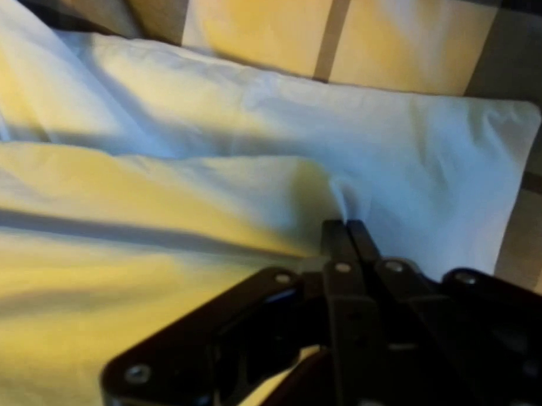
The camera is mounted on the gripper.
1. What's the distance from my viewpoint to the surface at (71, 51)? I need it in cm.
It's roughly 20.8cm from the lens.
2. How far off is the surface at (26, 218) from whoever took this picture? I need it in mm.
Roughly 186mm from the viewpoint.
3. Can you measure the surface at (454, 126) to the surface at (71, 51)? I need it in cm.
Close to 19.3cm.
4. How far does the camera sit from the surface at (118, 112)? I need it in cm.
Depth: 20.3cm.
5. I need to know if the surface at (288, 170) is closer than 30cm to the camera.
Yes
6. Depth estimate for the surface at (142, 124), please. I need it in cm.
Roughly 20.8cm from the viewpoint.
